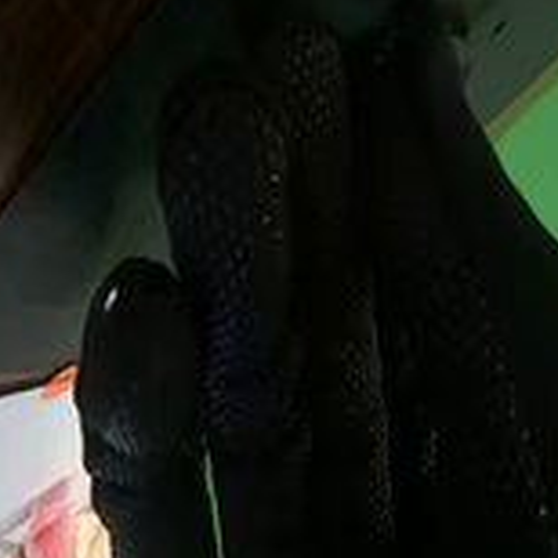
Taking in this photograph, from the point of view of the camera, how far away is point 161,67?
0.077 meters

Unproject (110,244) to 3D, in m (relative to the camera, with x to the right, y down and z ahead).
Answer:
(-0.042, -0.005, 0.107)

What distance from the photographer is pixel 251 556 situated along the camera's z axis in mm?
80

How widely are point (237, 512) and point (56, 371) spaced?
86 mm

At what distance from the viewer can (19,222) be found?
0.083 m

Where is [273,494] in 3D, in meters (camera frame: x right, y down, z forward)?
(-0.001, 0.024, 0.079)

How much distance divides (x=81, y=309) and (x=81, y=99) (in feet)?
0.191

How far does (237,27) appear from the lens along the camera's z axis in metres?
0.080

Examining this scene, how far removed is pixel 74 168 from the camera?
8.2cm

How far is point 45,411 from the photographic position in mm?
155

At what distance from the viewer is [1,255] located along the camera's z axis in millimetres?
87

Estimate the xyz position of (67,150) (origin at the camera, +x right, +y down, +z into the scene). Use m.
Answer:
(-0.038, -0.013, 0.078)

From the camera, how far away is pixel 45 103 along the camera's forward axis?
6.8cm

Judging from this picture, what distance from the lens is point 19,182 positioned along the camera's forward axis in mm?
76

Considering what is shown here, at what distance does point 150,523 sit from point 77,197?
0.040 meters
